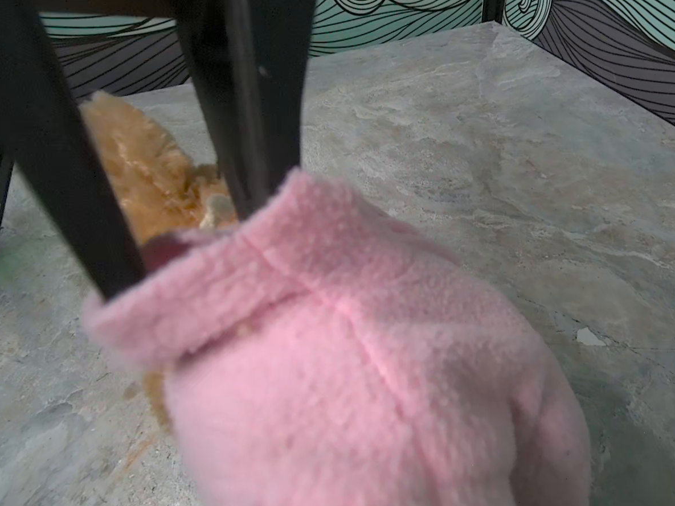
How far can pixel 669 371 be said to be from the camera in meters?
0.22

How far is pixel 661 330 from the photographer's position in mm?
242

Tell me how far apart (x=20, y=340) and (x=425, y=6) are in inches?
27.36

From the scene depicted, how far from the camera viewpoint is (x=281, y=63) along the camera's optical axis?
0.226 ft

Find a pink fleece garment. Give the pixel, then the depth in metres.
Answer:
(360, 384), 0.057 metres

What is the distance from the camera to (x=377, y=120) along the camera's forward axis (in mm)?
492

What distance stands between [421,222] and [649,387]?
22.3 cm

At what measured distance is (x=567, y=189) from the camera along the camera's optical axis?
35.9 centimetres

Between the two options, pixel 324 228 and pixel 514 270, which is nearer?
pixel 324 228

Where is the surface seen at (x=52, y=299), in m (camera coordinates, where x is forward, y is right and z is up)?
(0.366, -0.215, -0.036)

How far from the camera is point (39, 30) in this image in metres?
0.06

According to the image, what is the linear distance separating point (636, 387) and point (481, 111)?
36.6 centimetres

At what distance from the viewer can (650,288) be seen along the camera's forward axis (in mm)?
268

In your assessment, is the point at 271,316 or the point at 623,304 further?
the point at 623,304

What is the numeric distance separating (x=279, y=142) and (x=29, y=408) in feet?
1.04

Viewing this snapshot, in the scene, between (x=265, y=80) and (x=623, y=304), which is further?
(x=623, y=304)

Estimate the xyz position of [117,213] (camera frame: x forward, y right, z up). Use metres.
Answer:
(0.065, -0.030, 0.005)

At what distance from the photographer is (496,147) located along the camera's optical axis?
42.3cm
